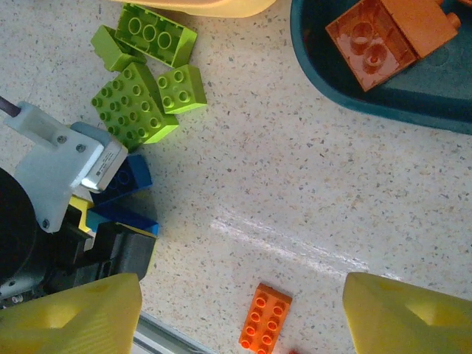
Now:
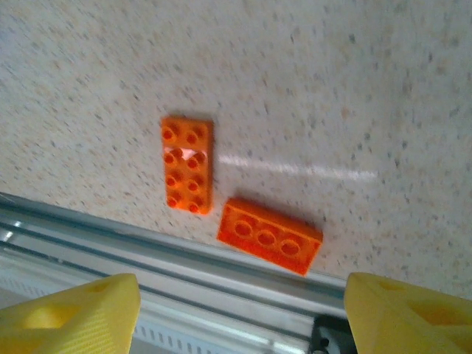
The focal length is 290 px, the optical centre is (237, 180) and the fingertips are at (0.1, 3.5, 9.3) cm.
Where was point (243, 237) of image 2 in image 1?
out of view
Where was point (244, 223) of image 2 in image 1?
out of view
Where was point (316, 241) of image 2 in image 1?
out of view
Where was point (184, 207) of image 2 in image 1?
[254, 350]
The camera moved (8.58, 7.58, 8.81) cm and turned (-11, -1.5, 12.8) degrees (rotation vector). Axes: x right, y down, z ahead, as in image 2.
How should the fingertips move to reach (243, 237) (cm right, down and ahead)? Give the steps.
In image 1: out of view, so can't triangulate
Depth by eye ≈ 18.9 cm
Right of the camera = (x − centre x) × depth ÷ focal length = (243 − 237) × 18.9 ÷ 290 = 0.4 cm
Down from the camera = (y − centre y) × depth ÷ focal length = (237 − 180) × 18.9 ÷ 290 = 3.7 cm
Offset = (right, down, depth) − fingertips = (0.4, 3.7, 18.9) − (0.1, 3.5, 9.3) = (0.3, 0.2, 9.6) cm
Between the fingers? no
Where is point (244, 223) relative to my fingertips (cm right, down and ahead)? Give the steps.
In image 1: out of view, so can't triangulate
Depth by eye ≈ 18.4 cm
Right of the camera = (x − centre x) × depth ÷ focal length = (244 − 237) × 18.4 ÷ 290 = 0.4 cm
Down from the camera = (y − centre y) × depth ÷ focal length = (223 − 180) × 18.4 ÷ 290 = 2.7 cm
Offset = (right, down, depth) − fingertips = (0.4, 2.7, 18.4) − (0.1, 3.5, 9.3) = (0.3, -0.8, 9.1) cm
Between the fingers? no
